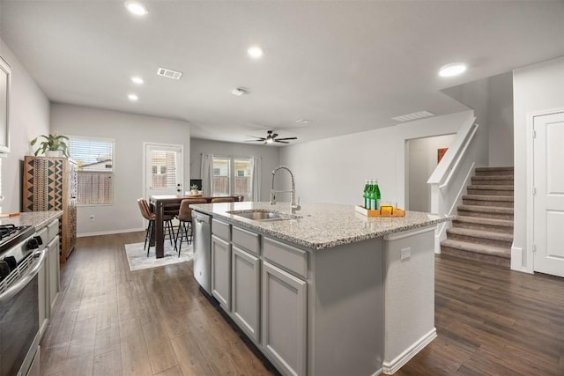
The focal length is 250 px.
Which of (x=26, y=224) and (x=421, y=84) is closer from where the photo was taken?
(x=26, y=224)

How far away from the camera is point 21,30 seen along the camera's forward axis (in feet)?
8.09

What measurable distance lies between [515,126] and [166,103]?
553 centimetres

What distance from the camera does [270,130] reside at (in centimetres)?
685

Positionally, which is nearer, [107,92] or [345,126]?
[107,92]

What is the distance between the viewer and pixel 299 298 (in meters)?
1.25

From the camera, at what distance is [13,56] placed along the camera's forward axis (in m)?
2.95

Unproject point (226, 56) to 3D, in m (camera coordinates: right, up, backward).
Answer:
(-0.64, 1.54, -2.88)

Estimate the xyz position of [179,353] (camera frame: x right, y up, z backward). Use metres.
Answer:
(-0.69, -1.12, -1.66)

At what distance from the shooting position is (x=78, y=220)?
5.06 meters

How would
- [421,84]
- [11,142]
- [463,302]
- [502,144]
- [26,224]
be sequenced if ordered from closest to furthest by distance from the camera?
1. [26,224]
2. [463,302]
3. [11,142]
4. [421,84]
5. [502,144]

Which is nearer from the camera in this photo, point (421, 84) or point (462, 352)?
point (462, 352)

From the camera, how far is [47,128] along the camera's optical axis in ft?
14.7

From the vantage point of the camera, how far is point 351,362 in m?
1.33

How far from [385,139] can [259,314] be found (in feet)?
19.7

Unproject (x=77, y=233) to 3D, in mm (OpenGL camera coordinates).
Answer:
(-4203, -940, -5051)

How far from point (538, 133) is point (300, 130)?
15.9ft

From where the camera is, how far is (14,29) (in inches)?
96.6

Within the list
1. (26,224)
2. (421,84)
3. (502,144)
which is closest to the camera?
(26,224)

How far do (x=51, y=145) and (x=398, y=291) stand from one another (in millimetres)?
4700

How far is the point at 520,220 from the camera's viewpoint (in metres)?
3.18

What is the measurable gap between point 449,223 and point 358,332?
12.7 feet

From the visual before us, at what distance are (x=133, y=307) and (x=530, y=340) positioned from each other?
3.21 meters
